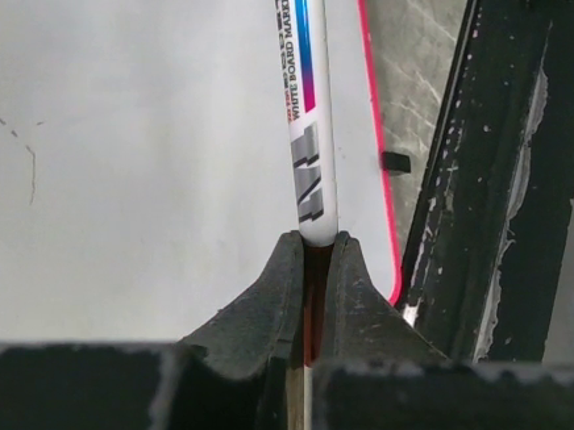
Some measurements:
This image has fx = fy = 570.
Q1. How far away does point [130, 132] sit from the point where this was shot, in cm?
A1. About 28.4 centimeters.

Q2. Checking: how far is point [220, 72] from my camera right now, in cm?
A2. About 31.8 centimeters.

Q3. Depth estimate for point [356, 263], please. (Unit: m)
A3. About 0.117 meters.

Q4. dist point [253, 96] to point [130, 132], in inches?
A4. About 3.1 inches.

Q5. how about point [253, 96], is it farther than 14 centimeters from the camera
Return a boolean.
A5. True

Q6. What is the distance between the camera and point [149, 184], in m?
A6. About 0.287 meters.

